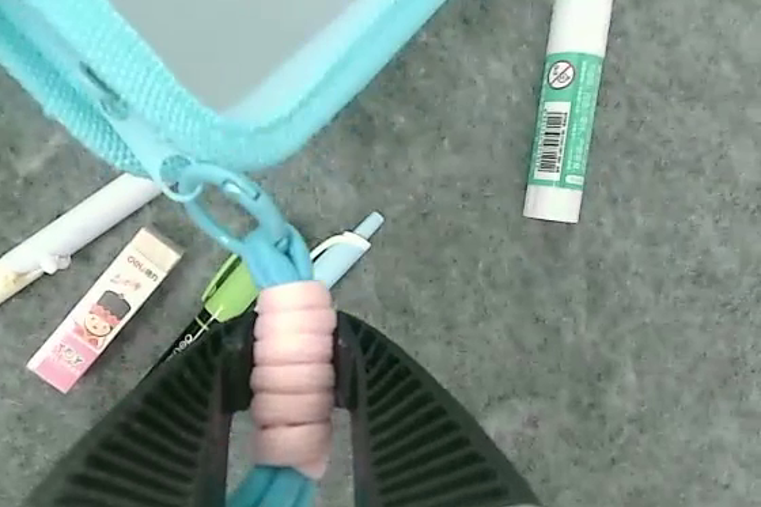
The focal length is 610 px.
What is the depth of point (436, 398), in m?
0.103
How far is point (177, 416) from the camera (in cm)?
9.7
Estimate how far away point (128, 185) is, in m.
0.204
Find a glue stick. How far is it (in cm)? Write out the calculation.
Position in the image: (568, 105)
Endpoints: (540, 100), (596, 109)
Span in pixels = sqrt((596 - 540)**2 + (109 - 100)**2) = 57 px
Physical span ~ 2.0 cm
Distance = focal length * physical span / span in pixels = 610 * 2.0 / 57 = 21.4 cm
